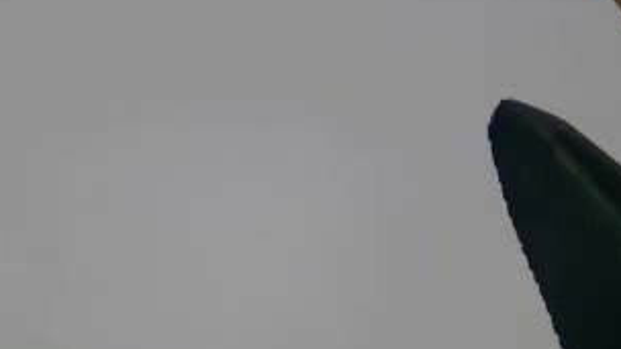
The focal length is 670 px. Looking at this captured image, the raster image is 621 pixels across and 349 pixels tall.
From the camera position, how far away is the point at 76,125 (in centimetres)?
30.4

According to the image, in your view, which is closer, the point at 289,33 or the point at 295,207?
the point at 295,207

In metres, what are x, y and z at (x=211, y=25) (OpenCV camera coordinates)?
(-0.058, -0.087, 0.382)

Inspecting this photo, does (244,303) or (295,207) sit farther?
(295,207)

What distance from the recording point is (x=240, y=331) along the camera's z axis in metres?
0.25

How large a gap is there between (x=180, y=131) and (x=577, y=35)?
269 mm

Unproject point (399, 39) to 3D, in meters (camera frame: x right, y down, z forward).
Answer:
(0.051, -0.080, 0.407)

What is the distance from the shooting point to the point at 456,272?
0.29 metres

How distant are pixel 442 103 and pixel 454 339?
146 mm

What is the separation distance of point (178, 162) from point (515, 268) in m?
0.15

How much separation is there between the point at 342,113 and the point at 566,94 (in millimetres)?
135

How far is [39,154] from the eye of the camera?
286mm

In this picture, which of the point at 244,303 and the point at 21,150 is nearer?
the point at 244,303

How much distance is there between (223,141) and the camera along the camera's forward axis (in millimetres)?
317

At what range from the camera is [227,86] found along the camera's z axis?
0.35m

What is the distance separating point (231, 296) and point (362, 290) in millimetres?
53

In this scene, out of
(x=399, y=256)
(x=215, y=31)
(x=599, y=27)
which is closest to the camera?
(x=399, y=256)

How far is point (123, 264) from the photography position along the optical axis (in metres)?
0.26

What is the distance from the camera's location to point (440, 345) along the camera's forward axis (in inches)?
10.48

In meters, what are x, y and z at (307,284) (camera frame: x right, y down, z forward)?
(-0.002, 0.044, 0.271)

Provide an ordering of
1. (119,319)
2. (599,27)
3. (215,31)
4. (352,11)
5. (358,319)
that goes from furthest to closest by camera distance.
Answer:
1. (599,27)
2. (352,11)
3. (215,31)
4. (358,319)
5. (119,319)

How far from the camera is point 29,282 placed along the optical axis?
0.24 metres

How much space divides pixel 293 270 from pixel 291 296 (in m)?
0.01
